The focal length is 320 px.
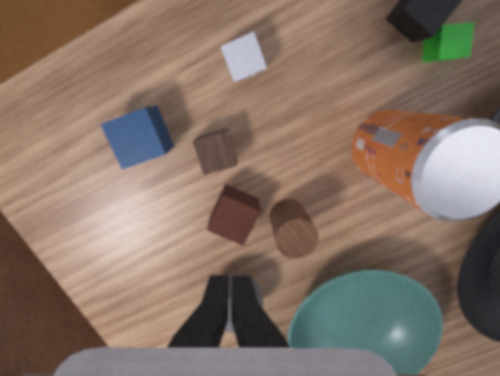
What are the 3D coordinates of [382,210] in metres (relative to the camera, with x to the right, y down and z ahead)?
(0.138, 0.024, 0.335)

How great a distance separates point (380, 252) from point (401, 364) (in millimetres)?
134

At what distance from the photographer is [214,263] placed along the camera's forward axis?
0.346m

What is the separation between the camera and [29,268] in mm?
475

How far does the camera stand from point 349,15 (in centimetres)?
28.2

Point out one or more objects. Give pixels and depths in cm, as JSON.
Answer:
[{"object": "bowl", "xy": [371, 318], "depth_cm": 36.8}, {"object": "can", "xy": [438, 160], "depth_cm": 19.5}, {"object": "cube", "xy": [216, 150], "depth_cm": 27.9}, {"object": "cylinder", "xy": [292, 229], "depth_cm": 27.5}, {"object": "block", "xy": [244, 57], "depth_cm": 26.2}]

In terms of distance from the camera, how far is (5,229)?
468 millimetres

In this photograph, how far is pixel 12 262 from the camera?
45.4 cm

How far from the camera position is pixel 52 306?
19.00 inches

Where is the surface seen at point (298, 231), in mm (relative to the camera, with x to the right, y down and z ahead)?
(42, 38, 276)

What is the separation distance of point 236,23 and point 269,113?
8.2 centimetres

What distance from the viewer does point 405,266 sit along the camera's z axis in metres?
0.355

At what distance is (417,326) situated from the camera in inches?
13.79
